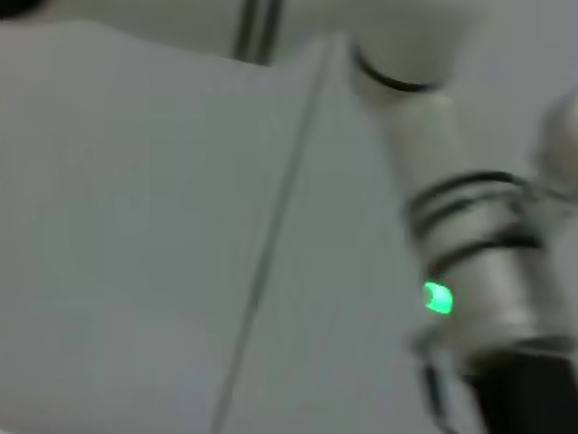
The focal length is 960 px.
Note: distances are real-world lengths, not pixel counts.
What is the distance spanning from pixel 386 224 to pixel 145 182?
213mm

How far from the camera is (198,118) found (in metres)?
0.82

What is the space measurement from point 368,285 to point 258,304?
0.10 m

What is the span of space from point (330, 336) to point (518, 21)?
0.31 metres

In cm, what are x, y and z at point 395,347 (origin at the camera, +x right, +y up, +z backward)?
(9.5, -11.7, -86.5)

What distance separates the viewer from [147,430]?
2.750ft

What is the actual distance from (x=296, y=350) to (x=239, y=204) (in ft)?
0.46

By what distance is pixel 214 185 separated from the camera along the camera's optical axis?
2.711 ft

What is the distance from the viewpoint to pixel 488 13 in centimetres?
84.8

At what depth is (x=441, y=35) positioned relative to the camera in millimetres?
558

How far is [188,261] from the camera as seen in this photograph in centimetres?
82.9

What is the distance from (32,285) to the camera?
0.81 metres

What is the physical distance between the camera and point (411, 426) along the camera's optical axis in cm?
87.5

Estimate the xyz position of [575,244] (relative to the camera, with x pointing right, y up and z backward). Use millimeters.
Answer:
(253, -25, -882)

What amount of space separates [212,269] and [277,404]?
13.6cm

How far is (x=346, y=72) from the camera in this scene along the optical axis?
2.733ft

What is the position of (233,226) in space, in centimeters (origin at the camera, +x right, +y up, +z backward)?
(-4.8, -0.8, -83.2)

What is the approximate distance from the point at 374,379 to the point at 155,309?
207 millimetres
